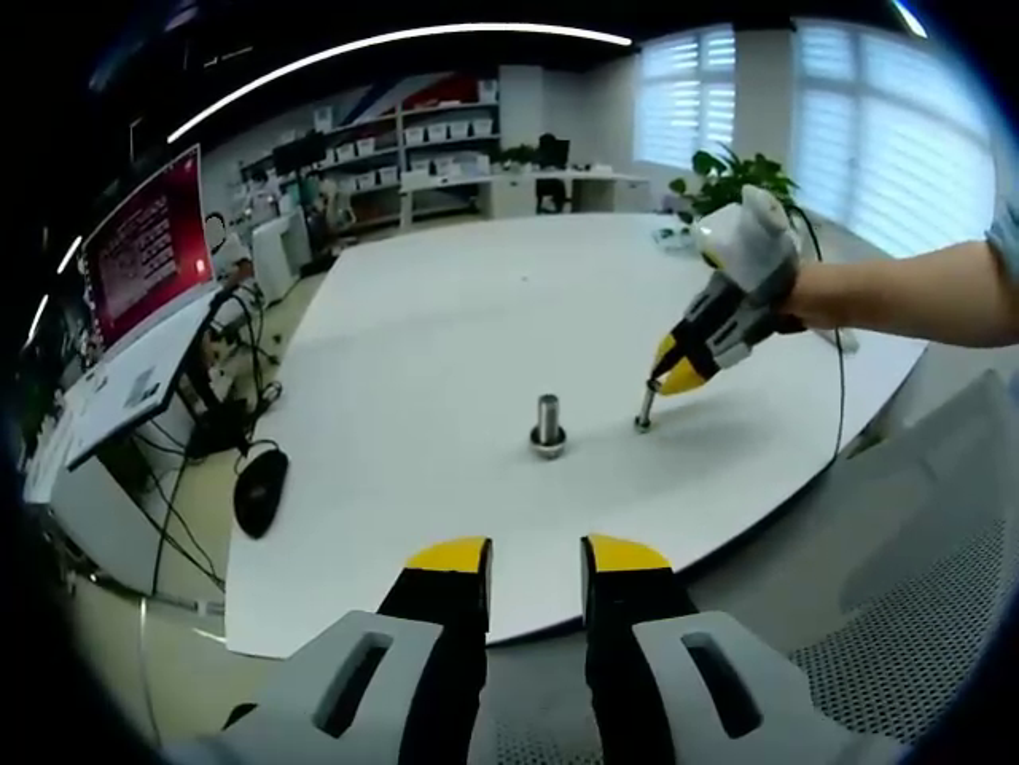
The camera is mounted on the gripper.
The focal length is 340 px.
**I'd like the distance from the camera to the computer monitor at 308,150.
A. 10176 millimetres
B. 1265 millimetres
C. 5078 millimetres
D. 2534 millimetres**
D

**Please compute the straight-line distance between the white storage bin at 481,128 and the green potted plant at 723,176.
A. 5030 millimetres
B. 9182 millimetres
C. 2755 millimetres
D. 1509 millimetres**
A

